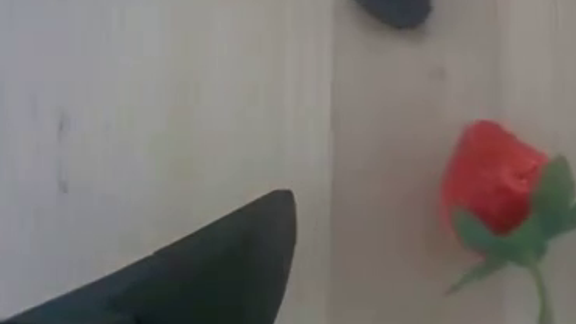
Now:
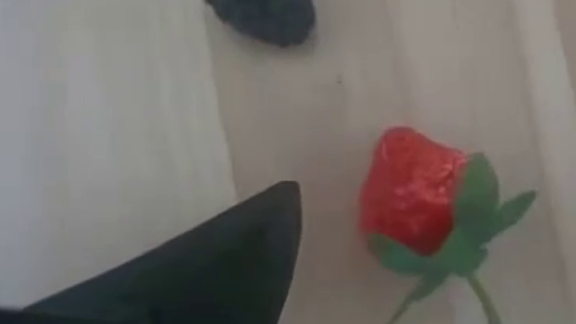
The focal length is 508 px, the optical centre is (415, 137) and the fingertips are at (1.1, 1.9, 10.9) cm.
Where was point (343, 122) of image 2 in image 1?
[439, 108]
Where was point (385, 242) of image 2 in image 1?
[465, 216]
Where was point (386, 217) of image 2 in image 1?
[469, 194]
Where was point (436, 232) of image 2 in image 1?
[513, 215]
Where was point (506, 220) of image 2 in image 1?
[574, 221]
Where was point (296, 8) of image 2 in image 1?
out of view
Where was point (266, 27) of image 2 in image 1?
[389, 10]
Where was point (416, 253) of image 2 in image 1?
[491, 231]
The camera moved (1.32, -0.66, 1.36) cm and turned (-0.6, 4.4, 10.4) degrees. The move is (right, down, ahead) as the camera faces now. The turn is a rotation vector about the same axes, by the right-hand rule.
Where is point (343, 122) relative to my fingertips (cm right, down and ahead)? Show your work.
Same point in image 1: (439, 108)
Lens distortion: small
Without the rotation = (439, 108) rotated by (0.6, -4.4, -10.4) degrees = (394, 102)
Disparity in x = 394 - 343 = 51 px
Pixels from centre = 394 - 415 = -21 px
Depth = (focal length * move right - pixels from centre * move ahead) / disparity = (508 * 1.32 - (-21) * 1.36) / 51 = (670.56 - (-28.56)) / 51 = 699.12 / 51 = 13.7 cm
Right of the camera = (x - centre x) * depth / focal length = (343 - 415) * 13.7 / 508 = -1.9 cm
Down from the camera = (y - centre y) * depth / focal length = (122 - 137) * 13.7 / 508 = -0.4 cm
From the fingertips = (right, down, depth) - fingertips = (-1.9, -0.4, 13.7) - (1.1, 1.9, 10.9) = (-3.0, -2.3, 2.8) cm
Would the fingertips close on that exact spot? no
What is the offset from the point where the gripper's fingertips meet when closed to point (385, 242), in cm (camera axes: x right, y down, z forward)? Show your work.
Same point in image 1: (465, 216)
Lens distortion: small
Without the rotation = (465, 216) rotated by (0.6, -4.4, -10.4) degrees = (439, 203)
Disparity in x = 439 - 385 = 54 px
Pixels from centre = 439 - 415 = 24 px
Depth = (focal length * move right - pixels from centre * move ahead) / disparity = (508 * 1.32 - 24 * 1.36) / 54 = (670.56 - 32.64) / 54 = 637.92 / 54 = 11.8 cm
Right of the camera = (x - centre x) * depth / focal length = (385 - 415) * 11.8 / 508 = -0.7 cm
Down from the camera = (y - centre y) * depth / focal length = (242 - 137) * 11.8 / 508 = 2.4 cm
From the fingertips = (right, down, depth) - fingertips = (-0.7, 2.4, 11.8) - (1.1, 1.9, 10.9) = (-1.8, 0.5, 0.9) cm
Would the fingertips close on that exact spot? maybe
